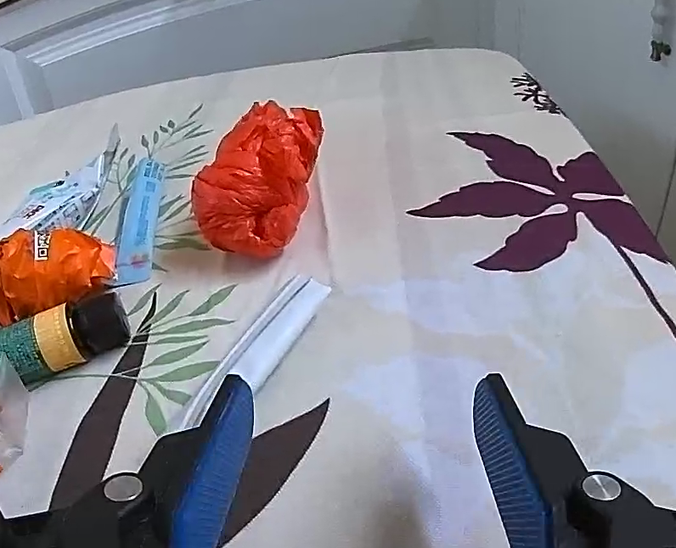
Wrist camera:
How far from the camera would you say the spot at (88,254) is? 0.195 m
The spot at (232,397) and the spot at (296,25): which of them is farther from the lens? the spot at (296,25)
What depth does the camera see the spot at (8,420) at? 0.152 m
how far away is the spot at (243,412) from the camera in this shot 0.116 m
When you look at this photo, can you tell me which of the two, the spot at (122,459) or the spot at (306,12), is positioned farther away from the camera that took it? the spot at (306,12)
